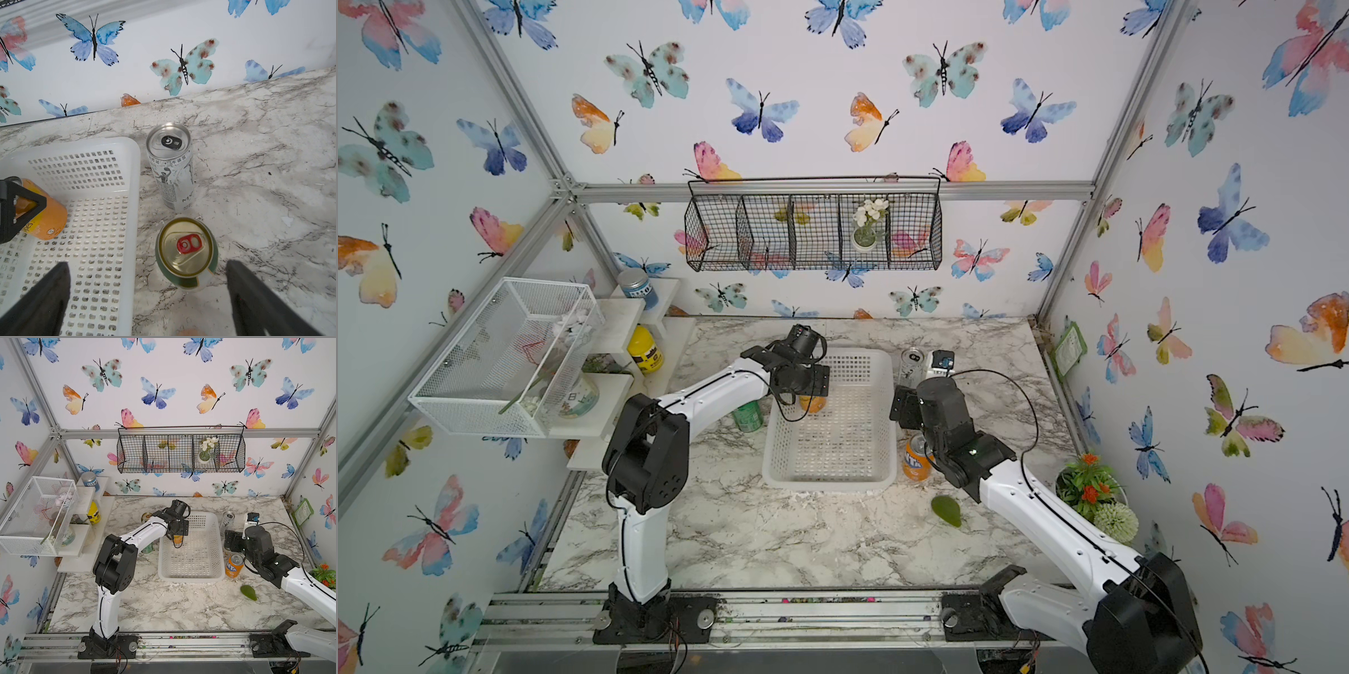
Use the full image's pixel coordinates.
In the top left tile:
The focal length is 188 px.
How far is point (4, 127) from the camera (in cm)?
60.7
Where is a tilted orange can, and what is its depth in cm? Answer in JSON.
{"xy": [48, 220], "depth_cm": 29.9}
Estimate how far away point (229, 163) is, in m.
0.35
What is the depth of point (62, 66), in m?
0.46
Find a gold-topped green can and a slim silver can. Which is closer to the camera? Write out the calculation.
Gold-topped green can: at (186, 253), depth ~ 18.3 cm
Slim silver can: at (172, 180), depth ~ 23.6 cm
Compare the depths: 18.3 < 23.6
Closer: gold-topped green can
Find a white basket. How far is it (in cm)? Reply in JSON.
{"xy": [133, 186], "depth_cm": 24.5}
